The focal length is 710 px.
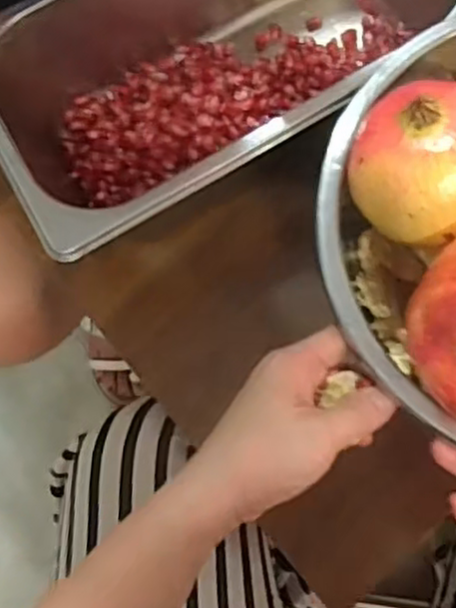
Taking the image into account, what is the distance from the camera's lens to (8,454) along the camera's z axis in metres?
0.962

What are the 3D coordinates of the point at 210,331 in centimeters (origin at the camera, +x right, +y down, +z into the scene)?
(-1.1, 1.8, 48.6)

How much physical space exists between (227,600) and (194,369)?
0.152 metres

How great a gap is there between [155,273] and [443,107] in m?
0.221

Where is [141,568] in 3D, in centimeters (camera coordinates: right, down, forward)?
(-3.7, 11.6, 32.1)

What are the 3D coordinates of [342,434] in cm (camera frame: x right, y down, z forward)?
(5.7, 6.3, 34.3)

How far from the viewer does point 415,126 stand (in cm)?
34.8

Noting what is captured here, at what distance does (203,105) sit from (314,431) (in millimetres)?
274

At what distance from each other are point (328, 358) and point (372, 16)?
299 mm

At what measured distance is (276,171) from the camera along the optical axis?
49.2 centimetres

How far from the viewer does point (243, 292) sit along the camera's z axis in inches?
19.37

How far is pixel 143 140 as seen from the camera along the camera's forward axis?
1.631ft

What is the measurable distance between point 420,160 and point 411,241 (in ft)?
0.144

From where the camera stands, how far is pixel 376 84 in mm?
393

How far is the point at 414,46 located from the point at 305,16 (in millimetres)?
166

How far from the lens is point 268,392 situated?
0.342m

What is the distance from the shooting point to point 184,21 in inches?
21.24

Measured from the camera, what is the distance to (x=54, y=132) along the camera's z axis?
1.735 ft
